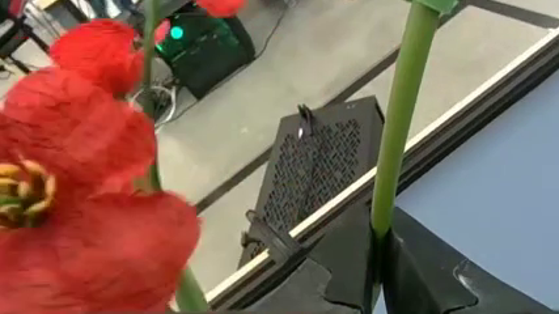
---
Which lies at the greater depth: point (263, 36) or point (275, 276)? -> point (263, 36)
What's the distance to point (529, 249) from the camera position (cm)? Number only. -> 29.1
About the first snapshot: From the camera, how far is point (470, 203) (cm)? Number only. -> 34.1
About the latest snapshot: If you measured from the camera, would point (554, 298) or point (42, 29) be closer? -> point (554, 298)
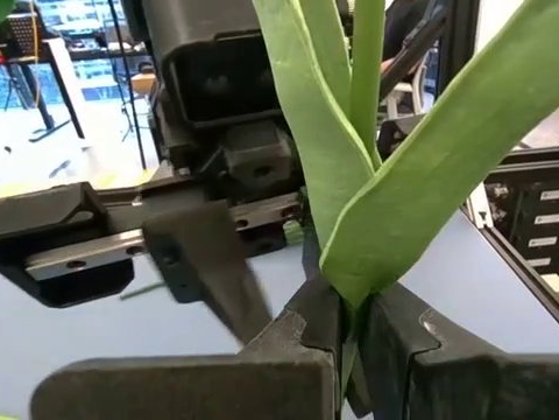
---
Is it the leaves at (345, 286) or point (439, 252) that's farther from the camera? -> point (439, 252)
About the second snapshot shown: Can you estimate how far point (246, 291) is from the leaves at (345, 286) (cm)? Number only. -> 5.9
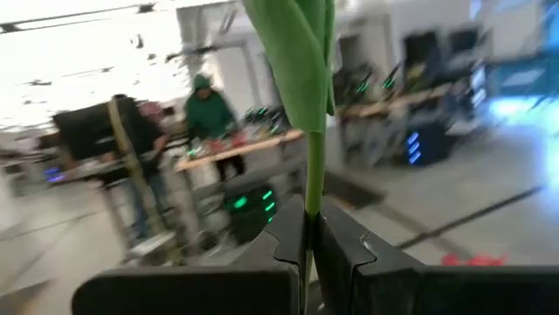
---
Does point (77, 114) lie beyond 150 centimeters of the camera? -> Yes.
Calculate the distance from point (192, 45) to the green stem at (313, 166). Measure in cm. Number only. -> 401.2
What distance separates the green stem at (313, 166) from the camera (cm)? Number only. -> 8.9
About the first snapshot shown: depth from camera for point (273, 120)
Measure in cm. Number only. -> 223.5
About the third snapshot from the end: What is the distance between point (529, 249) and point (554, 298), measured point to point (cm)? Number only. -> 4.0
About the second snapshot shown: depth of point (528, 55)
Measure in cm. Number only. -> 5.8
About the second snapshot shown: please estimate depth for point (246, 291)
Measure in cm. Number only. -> 13.6
